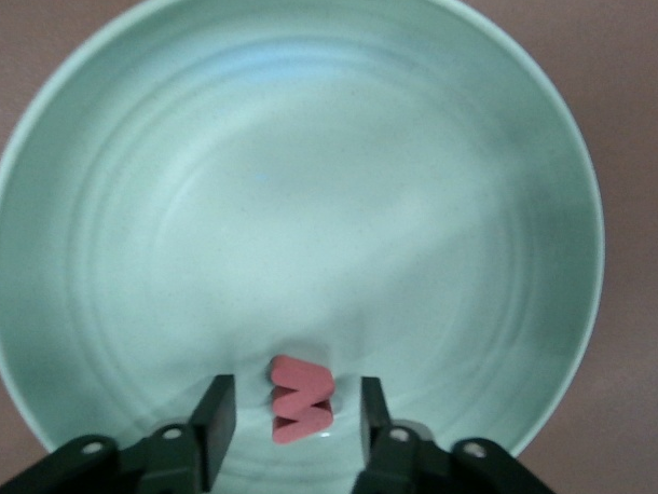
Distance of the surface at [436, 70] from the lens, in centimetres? It's 13 cm away.
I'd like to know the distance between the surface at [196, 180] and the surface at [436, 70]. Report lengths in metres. Best guess: 0.09 m.
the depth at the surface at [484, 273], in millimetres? About 160 mm.
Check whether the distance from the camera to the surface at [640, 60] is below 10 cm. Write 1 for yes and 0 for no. 0
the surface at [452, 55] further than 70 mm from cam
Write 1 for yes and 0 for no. 1
